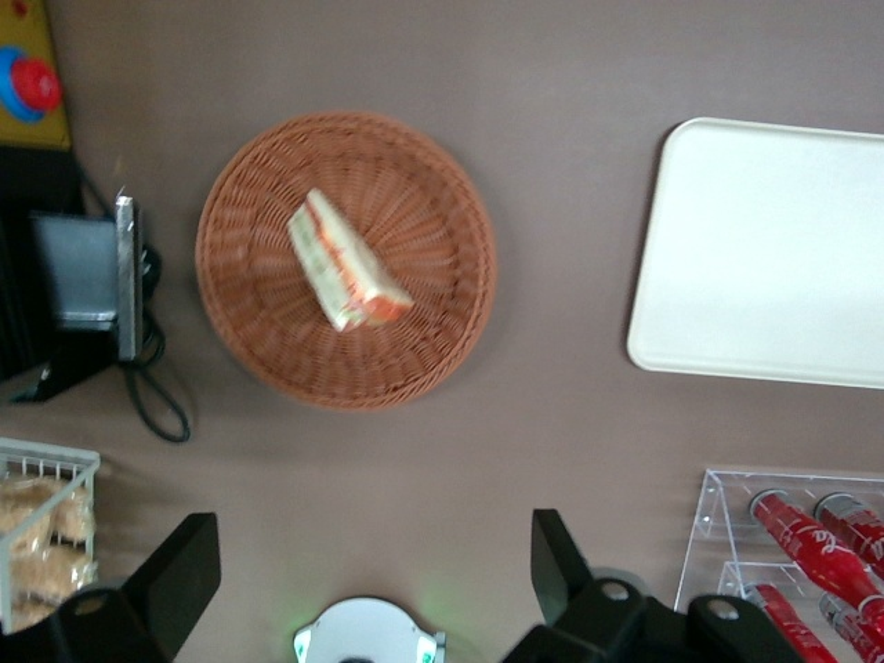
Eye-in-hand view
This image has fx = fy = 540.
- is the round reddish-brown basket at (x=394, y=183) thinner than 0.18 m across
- no
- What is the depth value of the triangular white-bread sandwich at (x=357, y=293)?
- ~0.456 m
